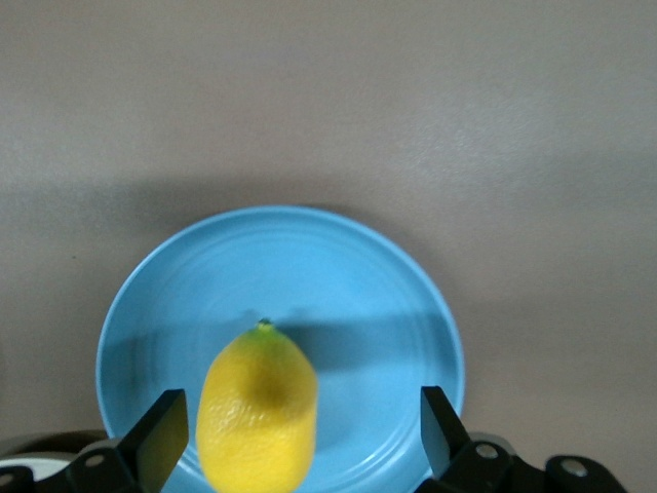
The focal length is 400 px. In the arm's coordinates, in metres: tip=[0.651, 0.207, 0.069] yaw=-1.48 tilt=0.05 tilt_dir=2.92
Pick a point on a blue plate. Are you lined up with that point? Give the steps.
Blue plate: at (359, 298)
Going straight down, the gripper lands at: (309, 355)
Error right in the image ≈ 0.027 m
Error up in the image ≈ 0.022 m
Image right, in the arm's axes = (cos(yaw), sin(yaw)) = (cos(-1.48), sin(-1.48)) = (0.091, -0.996)
Image up, in the arm's axes = (-sin(yaw), cos(yaw)) = (0.996, 0.091)
Move = error right × image right + error up × image up = 0.027 × (0.091, -0.996) + 0.022 × (0.996, 0.091) = (0.024, -0.025) m
Target = tip + move = (0.651, 0.207) + (0.024, -0.025) = (0.675, 0.182) m
Distance to move = √(0.024² + (-0.025)²) = 0.035 m
Lined up (within 0.02 m)? 0.035 ≥ 0.02, so no
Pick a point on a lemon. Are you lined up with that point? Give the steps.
Lemon: at (258, 410)
Going straight down, the gripper lands at: (309, 355)
Error right in the image ≈ -0.021 m
Error up in the image ≈ -0.012 m
Image right, in the arm's axes = (cos(yaw), sin(yaw)) = (cos(-1.48), sin(-1.48)) = (0.091, -0.996)
Image up, in the arm's axes = (-sin(yaw), cos(yaw)) = (0.996, 0.091)
Move = error right × image right + error up × image up = -0.021 × (0.091, -0.996) + (-0.012) × (0.996, 0.091) = (-0.014, 0.020) m
Target = tip + move = (0.651, 0.207) + (-0.014, 0.020) = (0.637, 0.227) m
Distance to move = √((-0.014)² + 0.020²) = 0.024 m
Lined up (within 0.02 m)? 0.024 ≥ 0.02, so no
